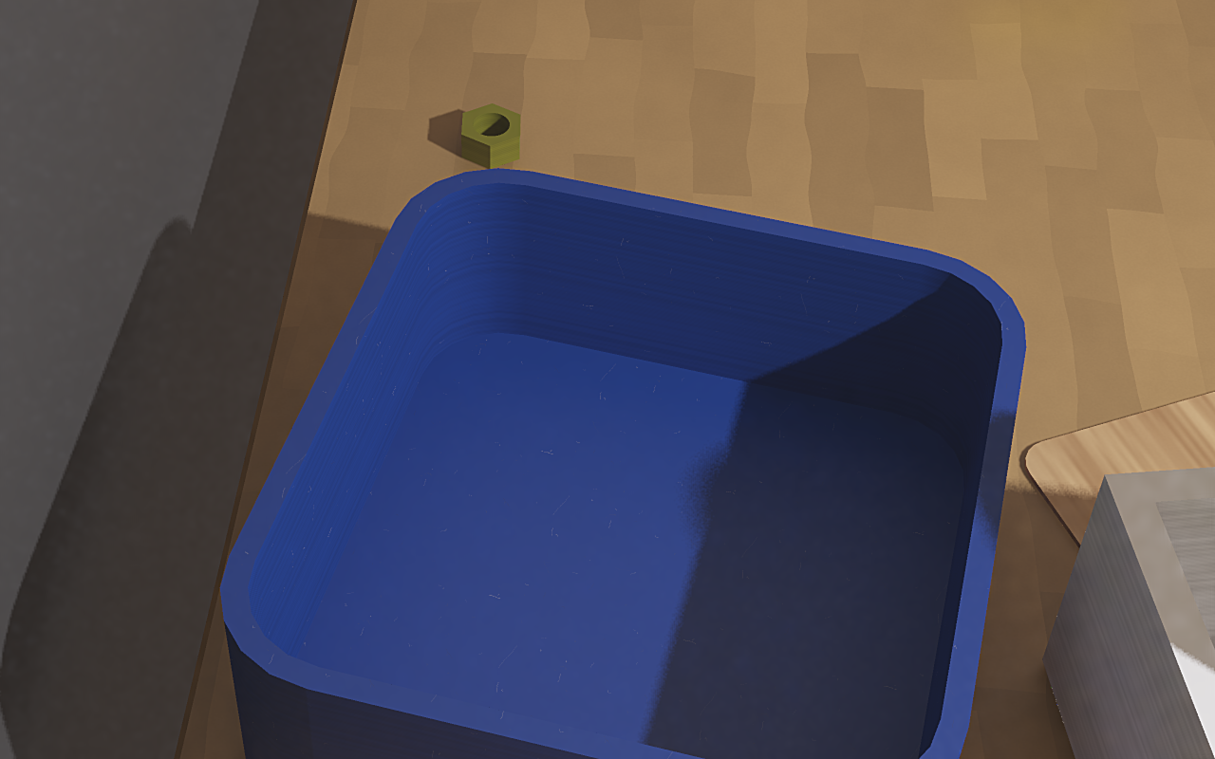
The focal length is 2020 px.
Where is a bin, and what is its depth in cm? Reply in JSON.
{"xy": [631, 491], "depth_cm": 56.9}
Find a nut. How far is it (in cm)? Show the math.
Position in the image: (491, 136)
Opposite edges: (461, 135), (519, 136)
Apparent size = √((519 - 461)² + (136 - 135)²) = 58 px
Actual size ≈ 1.9 cm
Depth = focal length · actual size / apparent size = 2020 · 1.9 / 58 = 66.2 cm
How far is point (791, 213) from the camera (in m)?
0.658
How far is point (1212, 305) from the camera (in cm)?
63.6
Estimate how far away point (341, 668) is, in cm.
52.3
